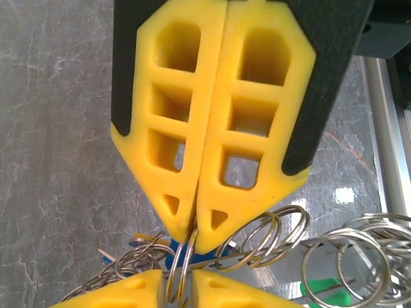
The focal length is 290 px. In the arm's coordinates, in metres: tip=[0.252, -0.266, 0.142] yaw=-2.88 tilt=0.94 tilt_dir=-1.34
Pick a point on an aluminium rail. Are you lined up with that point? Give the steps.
Aluminium rail: pixel (389, 146)
Where the gripper would land if lowered straight down: (172, 307)
Error right in the picture ≈ 0.211 m
Error up in the picture ≈ 0.140 m
Picture right, in the arm's axes = (cos(yaw), sin(yaw)) = (cos(-2.88), sin(-2.88)) = (-0.966, -0.259)
Picture up, in the arm's axes = (-sin(yaw), cos(yaw)) = (0.259, -0.966)
Move = error right × picture right + error up × picture up = 0.211 × (-0.966, -0.259) + 0.140 × (0.259, -0.966) = (-0.168, -0.190) m
New position = tip + move = (0.252, -0.266) + (-0.168, -0.190) = (0.084, -0.456) m
Distance to move = √((-0.168)² + (-0.190)²) = 0.254 m
Lined up (within 0.02 m)? 0.254 ≥ 0.02, so no
